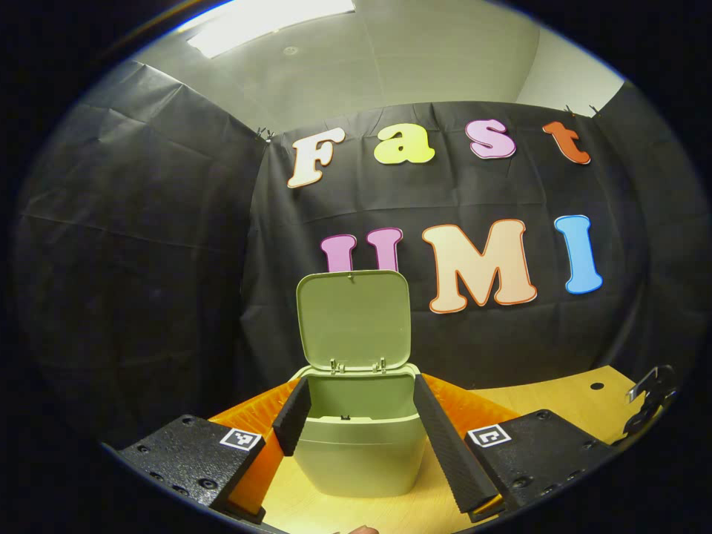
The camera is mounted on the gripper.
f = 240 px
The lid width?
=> around 186 millimeters
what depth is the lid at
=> around 380 millimeters
